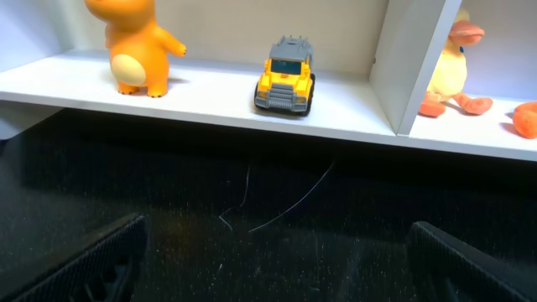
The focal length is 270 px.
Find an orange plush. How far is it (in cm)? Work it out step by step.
Location: (138, 45)
Edge pixels: (109, 53), (167, 32)
Span in the image = sqrt((167 - 109)^2 + (53 - 32)^2) = 62 px
Physical span: about 6.9 cm
Depth = focal length * physical span / span in the image = 270 * 6.9 / 62 = 30.0 cm
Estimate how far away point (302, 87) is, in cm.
28.0
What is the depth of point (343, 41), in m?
0.418
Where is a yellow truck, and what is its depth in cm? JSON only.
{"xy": [287, 76], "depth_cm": 28.4}
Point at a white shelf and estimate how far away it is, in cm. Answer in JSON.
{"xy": [352, 126], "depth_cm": 29.9}
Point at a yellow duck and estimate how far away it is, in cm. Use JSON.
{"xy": [449, 70], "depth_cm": 32.2}
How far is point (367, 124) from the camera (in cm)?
30.4
